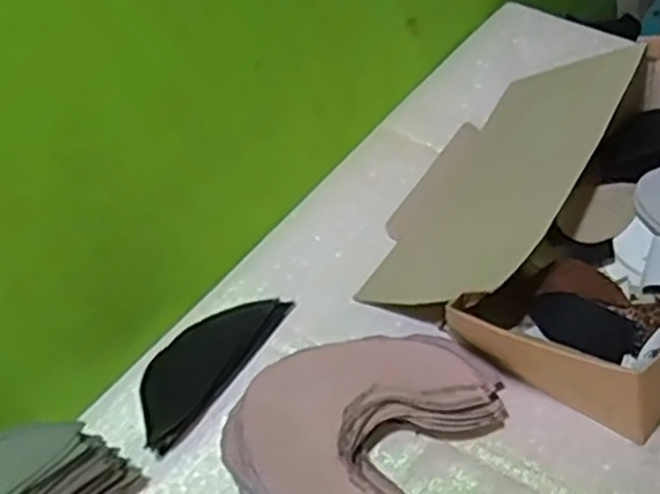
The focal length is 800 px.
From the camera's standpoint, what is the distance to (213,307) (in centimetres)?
77.5

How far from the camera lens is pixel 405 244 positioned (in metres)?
0.78

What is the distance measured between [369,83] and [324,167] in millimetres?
113

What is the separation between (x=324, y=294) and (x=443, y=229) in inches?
5.03

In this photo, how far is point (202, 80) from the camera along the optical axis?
0.70m

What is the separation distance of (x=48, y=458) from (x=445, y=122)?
48.1cm

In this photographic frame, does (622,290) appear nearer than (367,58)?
Yes

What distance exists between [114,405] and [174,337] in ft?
0.27

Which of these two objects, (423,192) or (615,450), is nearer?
(615,450)

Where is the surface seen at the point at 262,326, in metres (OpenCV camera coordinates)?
(-0.054, 0.072, 0.751)

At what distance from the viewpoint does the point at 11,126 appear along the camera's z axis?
623mm

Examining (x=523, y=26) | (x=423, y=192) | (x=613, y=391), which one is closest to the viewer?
(x=613, y=391)

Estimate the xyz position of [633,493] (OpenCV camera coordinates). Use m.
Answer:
(0.224, 0.186, 0.555)

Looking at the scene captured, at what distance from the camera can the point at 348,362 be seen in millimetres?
658

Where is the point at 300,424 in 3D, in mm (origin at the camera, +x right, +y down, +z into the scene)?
(-19, 136, 628)

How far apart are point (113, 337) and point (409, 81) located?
0.41 metres

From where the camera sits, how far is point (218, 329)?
0.76 meters

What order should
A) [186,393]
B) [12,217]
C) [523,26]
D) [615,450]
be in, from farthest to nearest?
[523,26], [186,393], [12,217], [615,450]

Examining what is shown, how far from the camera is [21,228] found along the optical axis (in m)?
0.65

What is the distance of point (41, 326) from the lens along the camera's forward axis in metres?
0.68

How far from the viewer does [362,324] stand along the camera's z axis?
0.73 meters

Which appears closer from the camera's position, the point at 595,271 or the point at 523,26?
the point at 595,271

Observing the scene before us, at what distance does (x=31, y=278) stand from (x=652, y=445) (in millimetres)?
479
